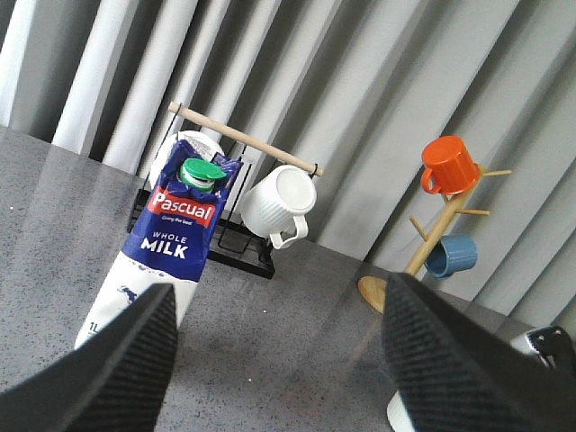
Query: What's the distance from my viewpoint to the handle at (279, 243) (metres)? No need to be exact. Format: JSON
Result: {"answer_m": 0.65}
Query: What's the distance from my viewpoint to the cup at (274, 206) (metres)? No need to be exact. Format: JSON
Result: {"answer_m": 0.60}
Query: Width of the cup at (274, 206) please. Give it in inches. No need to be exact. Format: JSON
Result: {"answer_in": 4}
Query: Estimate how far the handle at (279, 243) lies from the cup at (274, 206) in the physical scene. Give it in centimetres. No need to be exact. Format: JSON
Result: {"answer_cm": 7}
